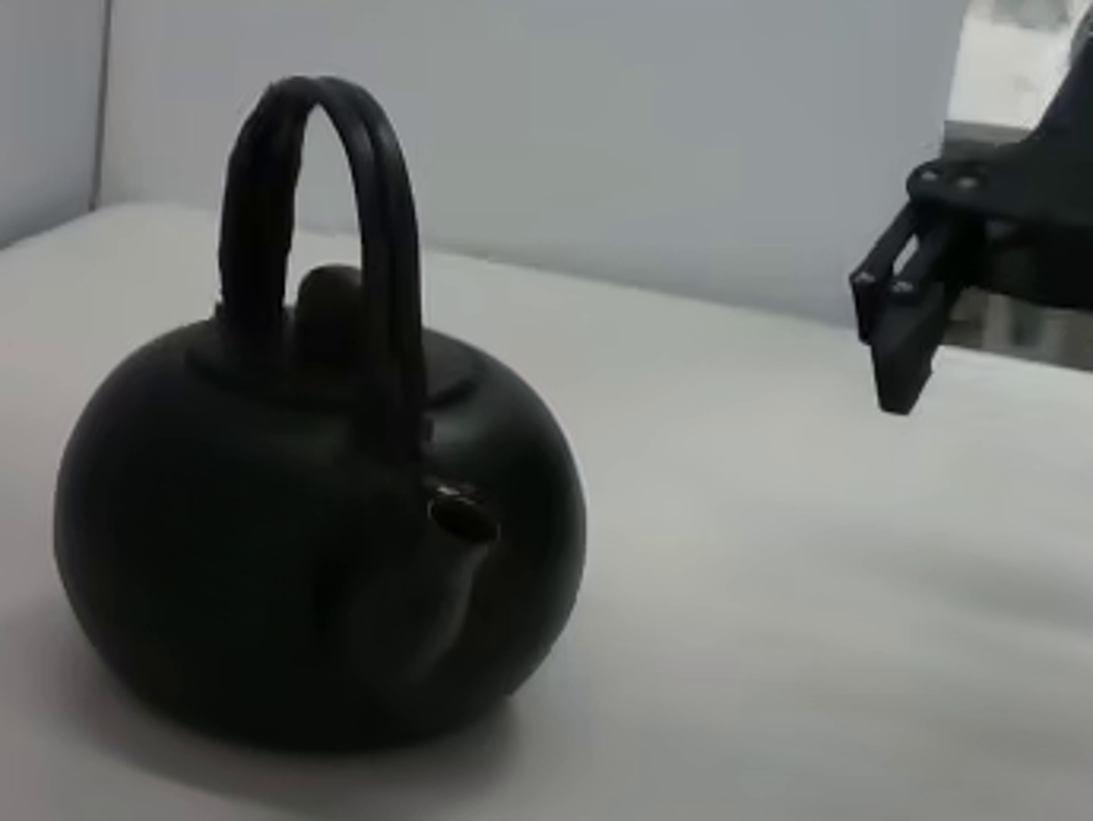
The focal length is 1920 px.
**Question:** To tow the handle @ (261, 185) toward the nearer side edge of the picture, do you pull it left?
**Answer:** yes

**Question:** Turn the image upside down: which of the spout or the handle would now appear lower?
**Answer:** the handle

